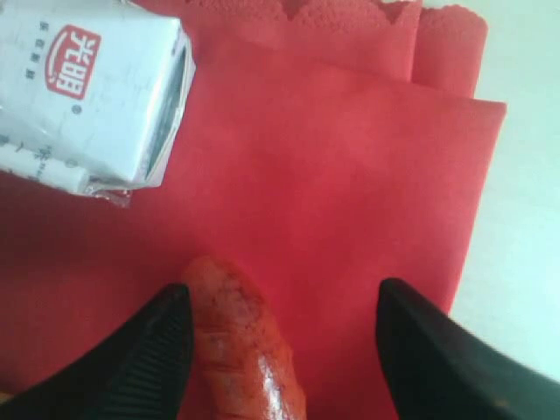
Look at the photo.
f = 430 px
Operator: Would lining up on the sausage seen at (243, 354) mean heading right? Format: JSON
Robot: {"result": false}
Operator: Which direction along the image's vertical axis must the gripper shift to point at the sausage seen at (243, 354)? Format: JSON
Robot: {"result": "down"}
